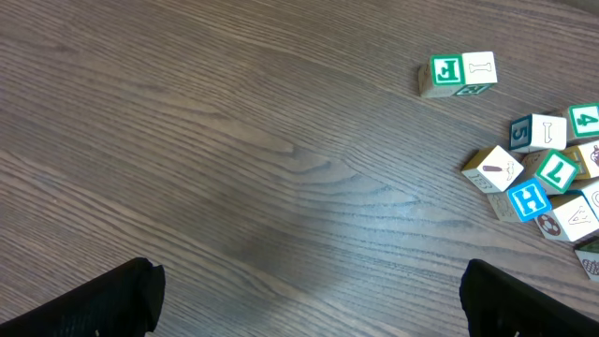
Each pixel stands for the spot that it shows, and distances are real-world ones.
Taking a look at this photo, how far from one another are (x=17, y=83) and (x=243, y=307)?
0.330 metres

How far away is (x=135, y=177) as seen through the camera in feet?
0.987

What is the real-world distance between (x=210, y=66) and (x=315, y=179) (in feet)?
0.527

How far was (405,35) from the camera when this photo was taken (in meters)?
0.318

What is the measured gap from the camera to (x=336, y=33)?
0.320 m

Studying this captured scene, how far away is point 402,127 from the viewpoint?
0.304m

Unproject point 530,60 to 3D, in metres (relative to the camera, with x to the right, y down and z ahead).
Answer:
(0.239, -0.113, 0.312)

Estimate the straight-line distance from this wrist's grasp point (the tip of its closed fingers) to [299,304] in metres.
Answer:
0.208

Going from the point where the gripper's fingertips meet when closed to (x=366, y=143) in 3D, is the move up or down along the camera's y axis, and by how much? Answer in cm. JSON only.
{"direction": "up", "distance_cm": 5.9}

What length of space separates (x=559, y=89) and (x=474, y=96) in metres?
0.088

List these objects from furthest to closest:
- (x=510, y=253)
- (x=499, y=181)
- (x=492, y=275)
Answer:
(x=510, y=253) → (x=499, y=181) → (x=492, y=275)

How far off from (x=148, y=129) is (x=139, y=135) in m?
0.010

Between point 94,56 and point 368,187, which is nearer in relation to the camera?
point 368,187

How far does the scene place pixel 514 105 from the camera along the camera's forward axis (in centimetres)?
30.6

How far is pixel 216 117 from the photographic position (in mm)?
308

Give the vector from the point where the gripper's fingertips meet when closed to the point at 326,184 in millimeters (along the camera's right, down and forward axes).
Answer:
(26, -18, 202)

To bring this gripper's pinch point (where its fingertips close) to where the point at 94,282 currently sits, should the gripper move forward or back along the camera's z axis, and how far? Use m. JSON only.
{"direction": "back", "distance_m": 0.020}

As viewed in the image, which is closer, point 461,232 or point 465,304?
point 465,304

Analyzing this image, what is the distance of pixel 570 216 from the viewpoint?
26.0 centimetres

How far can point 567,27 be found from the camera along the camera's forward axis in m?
0.317

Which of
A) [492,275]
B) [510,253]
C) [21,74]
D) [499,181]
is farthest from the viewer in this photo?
[21,74]

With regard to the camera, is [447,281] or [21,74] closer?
[447,281]

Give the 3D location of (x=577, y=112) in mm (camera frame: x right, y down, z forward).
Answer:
(250, -51, 272)

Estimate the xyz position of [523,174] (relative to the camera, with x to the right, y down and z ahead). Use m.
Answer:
(0.206, 0.005, 0.278)

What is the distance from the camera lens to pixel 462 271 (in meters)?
0.284

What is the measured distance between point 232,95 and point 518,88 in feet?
0.960

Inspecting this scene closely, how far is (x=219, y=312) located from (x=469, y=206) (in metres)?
0.258
